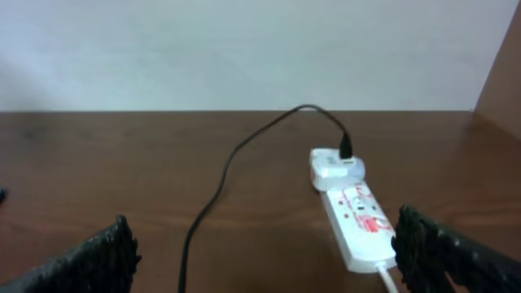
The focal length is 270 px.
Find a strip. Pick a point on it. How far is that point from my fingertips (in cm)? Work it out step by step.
Where the fingertips would meet: pixel (257, 242), depth ≈ 9.5 cm
Strip: pixel (355, 213), depth ≈ 31.5 cm
Ahead = object depth - fingertip depth = 31.5 - 9.5 = 22.0 cm
Right of the fingertips ≈ 11.6 cm
Down from the fingertips ≈ 4.7 cm
Straight-line distance = sqrt(ahead^2 + right^2 + down^2) = sqrt(22.0^2 + 11.6^2 + 4.7^2) = 25.3 cm
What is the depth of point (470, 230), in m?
0.33
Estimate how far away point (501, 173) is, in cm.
42.3
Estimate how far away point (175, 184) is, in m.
0.40
